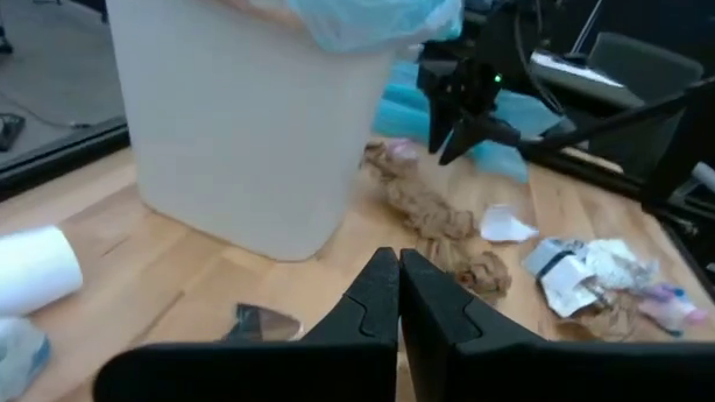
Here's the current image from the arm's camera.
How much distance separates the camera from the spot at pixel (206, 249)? ~33.4 cm
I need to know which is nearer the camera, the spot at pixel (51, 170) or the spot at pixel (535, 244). the spot at pixel (51, 170)
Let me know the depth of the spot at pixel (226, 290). ~30.4 cm
